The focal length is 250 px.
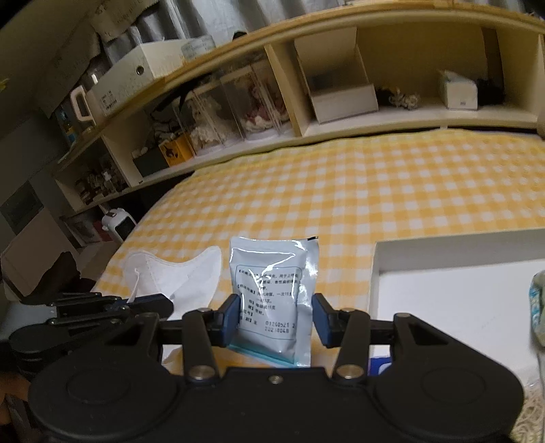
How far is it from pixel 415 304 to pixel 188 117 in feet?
2.582

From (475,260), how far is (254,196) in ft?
1.314

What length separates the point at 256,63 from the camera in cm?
52.7

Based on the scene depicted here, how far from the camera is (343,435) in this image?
3.6 centimetres

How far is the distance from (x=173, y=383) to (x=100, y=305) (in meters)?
0.174

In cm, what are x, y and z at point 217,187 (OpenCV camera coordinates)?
(-14.5, -11.7, 58.1)

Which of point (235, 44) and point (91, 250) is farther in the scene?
point (91, 250)

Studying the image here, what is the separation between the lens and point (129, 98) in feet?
1.828

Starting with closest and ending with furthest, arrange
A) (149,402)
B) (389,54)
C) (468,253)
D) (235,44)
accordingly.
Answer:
(149,402), (468,253), (235,44), (389,54)

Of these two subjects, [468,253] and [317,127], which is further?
[317,127]

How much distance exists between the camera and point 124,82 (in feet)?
1.674

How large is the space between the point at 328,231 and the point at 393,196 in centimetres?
12.3

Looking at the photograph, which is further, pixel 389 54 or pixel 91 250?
pixel 91 250

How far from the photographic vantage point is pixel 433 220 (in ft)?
1.019

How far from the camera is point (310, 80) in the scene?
633mm

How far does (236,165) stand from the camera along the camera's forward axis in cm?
63.2

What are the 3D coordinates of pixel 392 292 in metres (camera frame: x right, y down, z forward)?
(0.131, 0.064, 0.265)

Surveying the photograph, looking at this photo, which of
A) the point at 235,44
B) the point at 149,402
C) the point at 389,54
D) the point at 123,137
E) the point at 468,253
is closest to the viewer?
the point at 149,402

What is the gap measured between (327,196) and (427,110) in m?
0.399

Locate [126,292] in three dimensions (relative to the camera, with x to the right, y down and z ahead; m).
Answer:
(-0.286, 0.106, 0.407)

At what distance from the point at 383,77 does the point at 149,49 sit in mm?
668

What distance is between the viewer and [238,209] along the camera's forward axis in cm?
48.1

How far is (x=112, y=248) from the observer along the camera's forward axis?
3.766 ft
